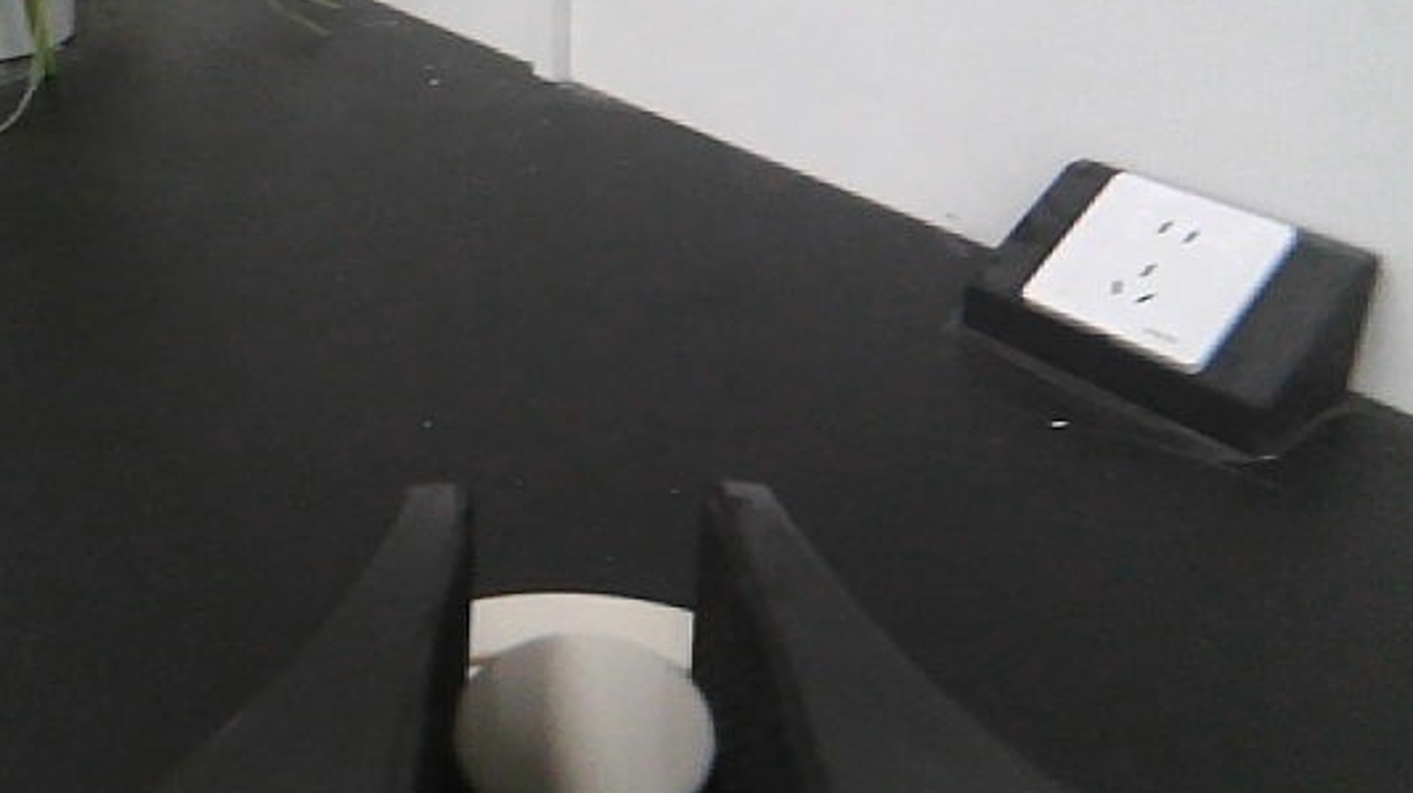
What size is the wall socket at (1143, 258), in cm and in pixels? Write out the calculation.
Real span ≈ 8.8 cm
Edges: (1072, 228), (1250, 304)
Apparent span = √((1250 - 1072)² + (304 - 228)²) = 194 px
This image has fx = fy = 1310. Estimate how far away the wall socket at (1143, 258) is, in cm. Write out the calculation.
Depth = focal length · real span / apparent span = 1310 · 8.8 / 194 = 59.4 cm
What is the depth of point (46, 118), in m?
0.89
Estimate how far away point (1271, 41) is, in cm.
59.3
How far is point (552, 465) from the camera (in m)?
0.56
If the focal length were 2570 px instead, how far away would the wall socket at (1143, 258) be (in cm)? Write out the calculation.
Depth = focal length · real span / apparent span = 2570 · 8.8 / 194 = 116.6 cm
